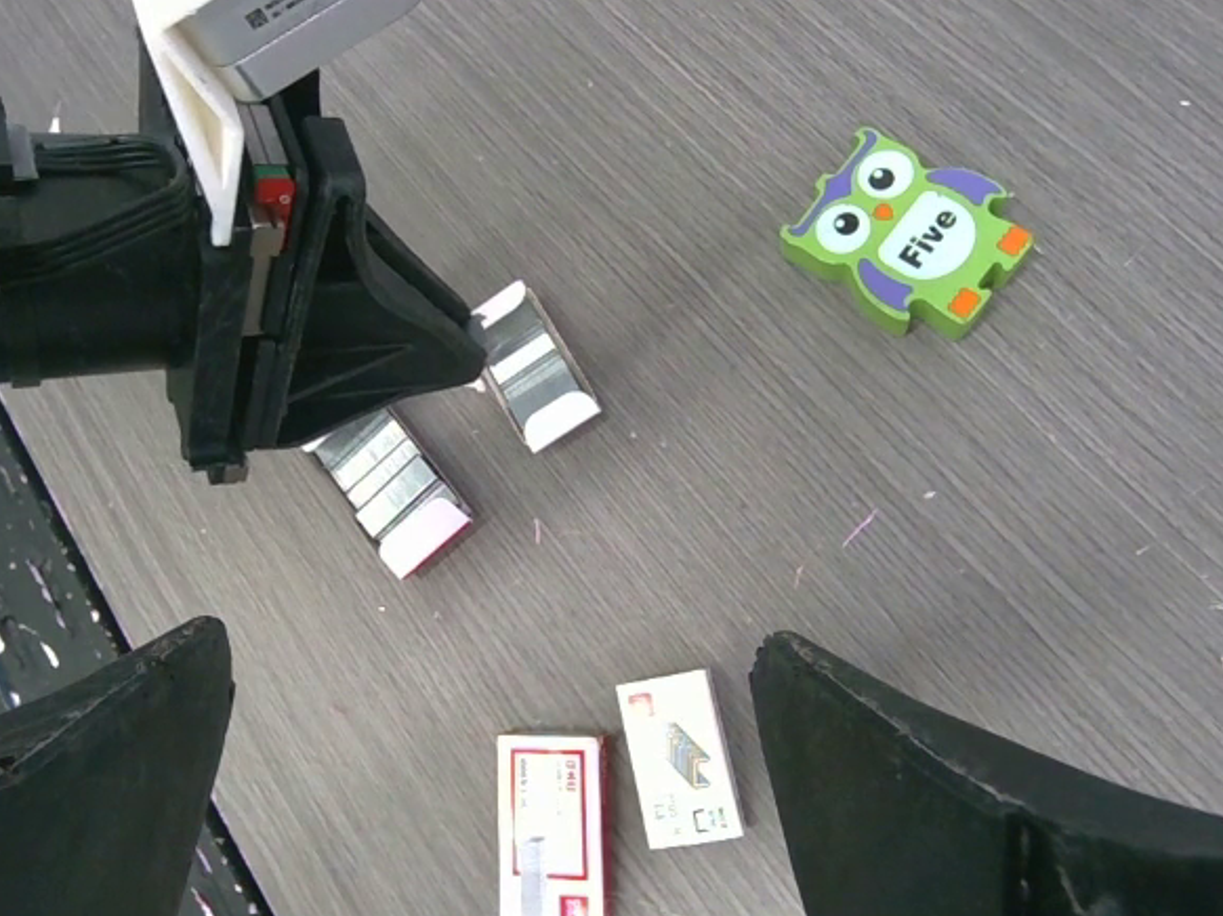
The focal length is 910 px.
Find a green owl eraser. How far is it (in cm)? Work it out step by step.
Location: (904, 232)
Edge pixels: (831, 177), (991, 293)
Apparent span = sqrt((991 - 831)^2 + (293 - 177)^2) = 198 px
True span: about 6.6 cm
Distance = focal length * true span / apparent span = 910 * 6.6 / 198 = 30.3 cm
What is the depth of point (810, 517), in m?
0.316
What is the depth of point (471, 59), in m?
0.379
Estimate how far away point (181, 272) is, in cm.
20.5
